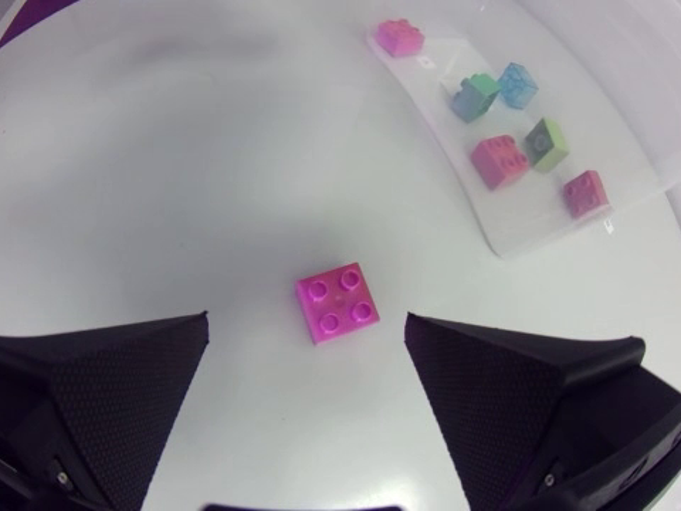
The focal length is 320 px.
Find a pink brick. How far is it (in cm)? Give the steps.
Pixel: (339, 303)
Edges: (304, 313), (370, 291)
Apparent size = √((370 - 304)² + (313 - 291)²) = 70 px
Actual size ≈ 3.3 cm
Depth = focal length × actual size / apparent size = 320 × 3.3 / 70 = 15.1 cm
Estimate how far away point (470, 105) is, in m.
0.21
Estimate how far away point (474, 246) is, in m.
0.19
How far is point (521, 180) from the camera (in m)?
0.21
